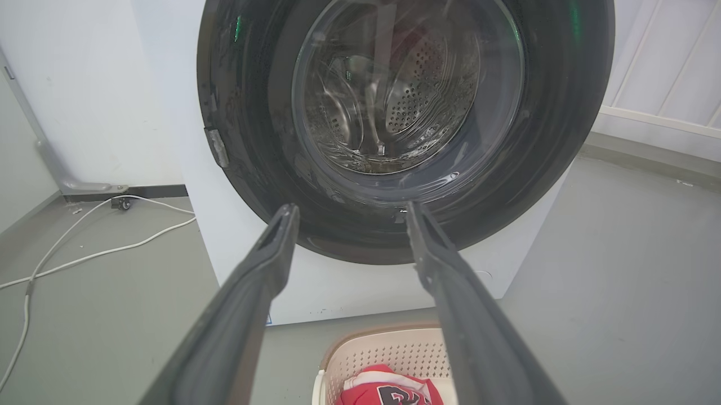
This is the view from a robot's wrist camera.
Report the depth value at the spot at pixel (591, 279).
Looks like 75.5 centimetres.
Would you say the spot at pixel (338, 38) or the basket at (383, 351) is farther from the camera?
I think the basket at (383, 351).
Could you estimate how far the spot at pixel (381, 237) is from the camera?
The camera is 45.1 centimetres from the spot at pixel (381, 237).
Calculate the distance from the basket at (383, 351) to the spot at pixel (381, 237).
21.4 centimetres
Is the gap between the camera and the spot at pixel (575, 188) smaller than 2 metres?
Yes
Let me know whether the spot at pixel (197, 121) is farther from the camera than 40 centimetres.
No
